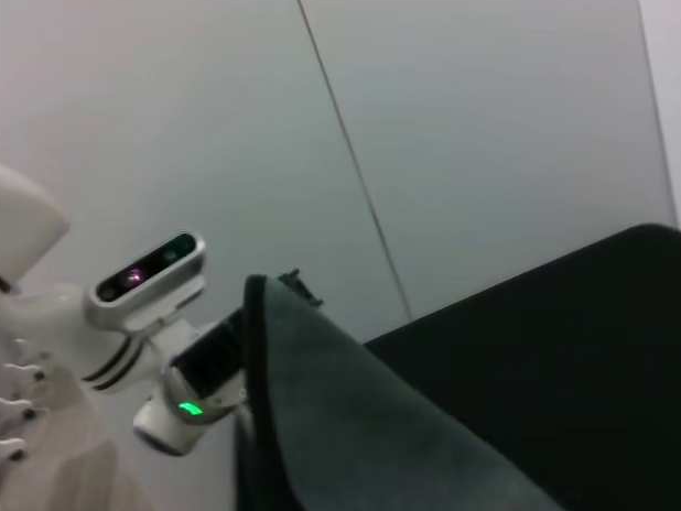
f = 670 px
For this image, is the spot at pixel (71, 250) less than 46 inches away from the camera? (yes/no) yes
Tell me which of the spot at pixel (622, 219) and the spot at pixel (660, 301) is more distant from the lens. the spot at pixel (622, 219)
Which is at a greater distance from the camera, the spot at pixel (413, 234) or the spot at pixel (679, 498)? the spot at pixel (413, 234)
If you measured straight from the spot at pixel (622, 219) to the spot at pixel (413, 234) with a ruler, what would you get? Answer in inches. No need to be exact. approximately 11 inches
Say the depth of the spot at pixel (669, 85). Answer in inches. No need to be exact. approximately 30 inches
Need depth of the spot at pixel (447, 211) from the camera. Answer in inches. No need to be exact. approximately 31 inches
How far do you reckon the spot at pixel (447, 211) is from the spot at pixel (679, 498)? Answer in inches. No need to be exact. approximately 16 inches
